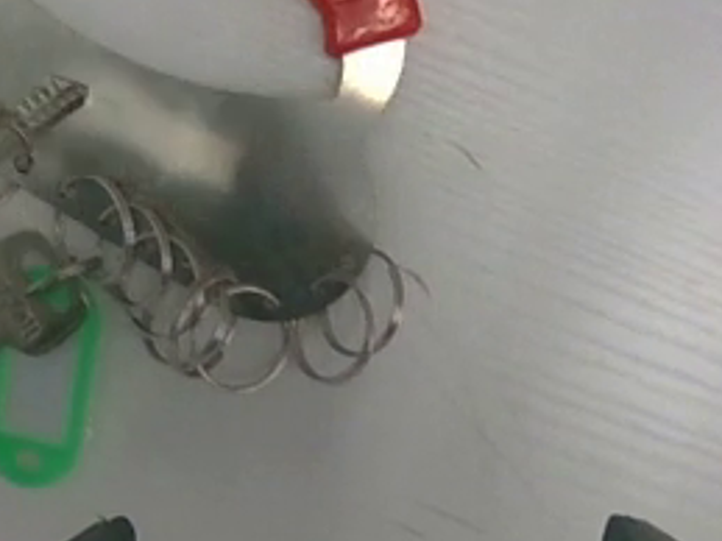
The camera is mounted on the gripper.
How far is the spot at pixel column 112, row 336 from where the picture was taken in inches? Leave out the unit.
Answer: 9.2
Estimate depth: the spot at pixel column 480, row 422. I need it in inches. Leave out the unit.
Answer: 9.3
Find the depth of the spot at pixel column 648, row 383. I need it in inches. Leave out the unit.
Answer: 9.3
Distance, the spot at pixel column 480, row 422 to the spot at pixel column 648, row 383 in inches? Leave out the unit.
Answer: 1.5
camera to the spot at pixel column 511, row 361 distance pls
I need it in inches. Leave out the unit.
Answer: 9.3
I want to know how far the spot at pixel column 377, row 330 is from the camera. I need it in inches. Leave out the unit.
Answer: 9.2
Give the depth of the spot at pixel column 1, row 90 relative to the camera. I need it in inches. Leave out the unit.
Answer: 9.0
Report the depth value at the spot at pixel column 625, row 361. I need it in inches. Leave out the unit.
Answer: 9.3
